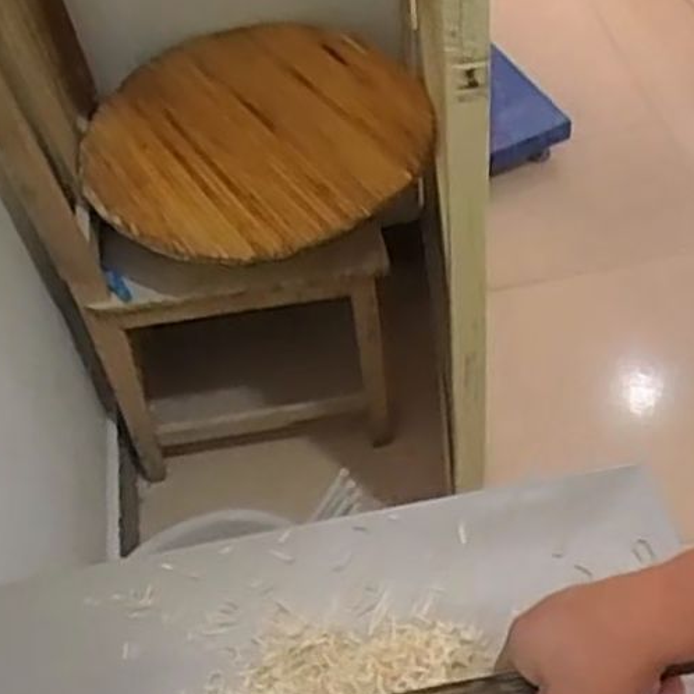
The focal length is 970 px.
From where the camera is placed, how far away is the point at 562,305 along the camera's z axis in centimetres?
190.1

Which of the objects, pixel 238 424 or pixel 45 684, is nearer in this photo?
pixel 45 684

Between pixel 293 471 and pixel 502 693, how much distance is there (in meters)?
1.163

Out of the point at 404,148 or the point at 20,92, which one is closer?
the point at 20,92

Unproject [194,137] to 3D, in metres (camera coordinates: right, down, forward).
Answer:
(-0.213, -0.292, 1.370)

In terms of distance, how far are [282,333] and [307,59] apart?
1.691 ft

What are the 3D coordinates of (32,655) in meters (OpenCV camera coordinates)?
(-0.219, 0.215, 0.671)

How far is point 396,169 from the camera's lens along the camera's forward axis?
50.65 inches

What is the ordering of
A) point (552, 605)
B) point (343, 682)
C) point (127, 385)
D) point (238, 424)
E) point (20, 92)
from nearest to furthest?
1. point (552, 605)
2. point (343, 682)
3. point (20, 92)
4. point (127, 385)
5. point (238, 424)

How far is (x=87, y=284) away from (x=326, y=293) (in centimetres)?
32.9

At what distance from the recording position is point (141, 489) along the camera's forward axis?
5.503ft

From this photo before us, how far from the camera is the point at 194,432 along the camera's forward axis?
1668mm

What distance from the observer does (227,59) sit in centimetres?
148.2

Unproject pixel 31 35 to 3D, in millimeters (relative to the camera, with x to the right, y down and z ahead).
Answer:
(-396, -390, 1237)

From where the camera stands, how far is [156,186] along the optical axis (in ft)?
4.291

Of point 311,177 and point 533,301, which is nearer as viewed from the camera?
point 311,177

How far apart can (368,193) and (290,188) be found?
10.7 cm

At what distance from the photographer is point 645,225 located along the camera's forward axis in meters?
1.925

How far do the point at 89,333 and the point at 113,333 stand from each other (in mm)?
33

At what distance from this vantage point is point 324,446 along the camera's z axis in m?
1.696

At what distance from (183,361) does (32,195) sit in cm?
58.5

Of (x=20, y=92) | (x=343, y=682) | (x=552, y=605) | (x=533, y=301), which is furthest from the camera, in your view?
(x=533, y=301)

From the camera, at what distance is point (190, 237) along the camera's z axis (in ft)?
4.067
